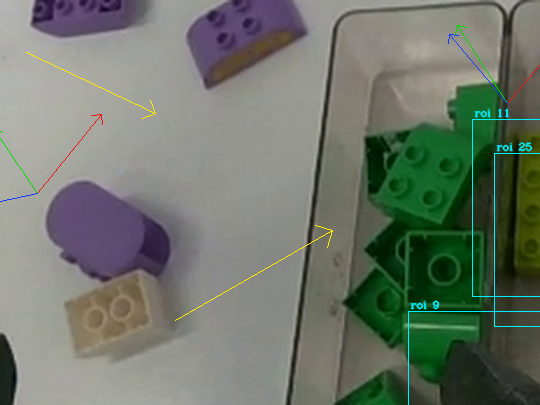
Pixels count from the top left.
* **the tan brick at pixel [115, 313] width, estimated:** 3.6 centimetres
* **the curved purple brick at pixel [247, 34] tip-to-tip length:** 6.1 centimetres
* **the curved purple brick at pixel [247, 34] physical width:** 3.8 centimetres
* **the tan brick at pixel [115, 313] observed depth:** 46.7 centimetres
